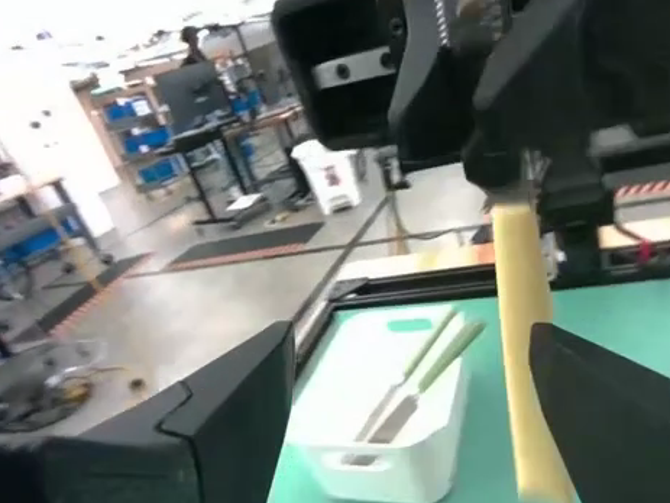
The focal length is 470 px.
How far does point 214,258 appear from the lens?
3.876 meters

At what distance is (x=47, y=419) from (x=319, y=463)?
261.8cm

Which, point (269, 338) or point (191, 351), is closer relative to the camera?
point (269, 338)

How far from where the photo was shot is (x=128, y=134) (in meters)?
5.433

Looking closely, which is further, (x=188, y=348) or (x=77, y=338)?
(x=77, y=338)

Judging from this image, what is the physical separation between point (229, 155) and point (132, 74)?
1570mm

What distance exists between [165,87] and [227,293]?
6.614 feet

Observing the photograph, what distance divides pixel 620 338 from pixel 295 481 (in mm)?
359

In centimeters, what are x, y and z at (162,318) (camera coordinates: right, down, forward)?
(-112.4, 43.9, 316.5)

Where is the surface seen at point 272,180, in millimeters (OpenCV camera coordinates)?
(-623, -722, 4870)

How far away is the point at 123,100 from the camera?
5251 millimetres

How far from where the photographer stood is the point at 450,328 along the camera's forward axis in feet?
1.575

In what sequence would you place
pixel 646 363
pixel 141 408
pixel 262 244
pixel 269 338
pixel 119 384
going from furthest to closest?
1. pixel 262 244
2. pixel 119 384
3. pixel 646 363
4. pixel 269 338
5. pixel 141 408

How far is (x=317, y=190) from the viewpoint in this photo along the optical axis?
388.5cm

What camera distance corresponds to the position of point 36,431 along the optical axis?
2396 mm

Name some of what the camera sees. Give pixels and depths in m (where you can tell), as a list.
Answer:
- cream-handled knife (524, 357)
- white tray (405, 473): 0.362 m

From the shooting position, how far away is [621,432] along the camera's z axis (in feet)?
0.229

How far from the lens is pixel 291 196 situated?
14.939 ft
